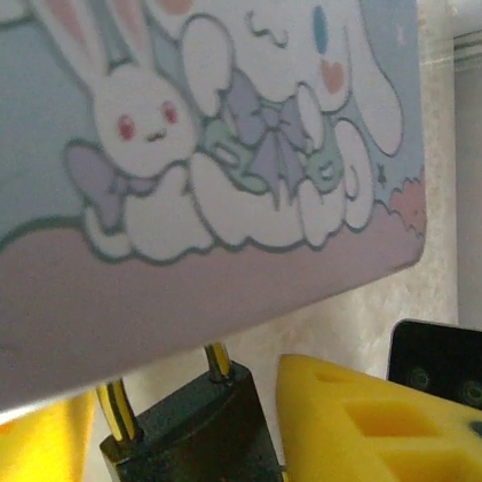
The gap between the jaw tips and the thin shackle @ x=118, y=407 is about 1.9 cm.
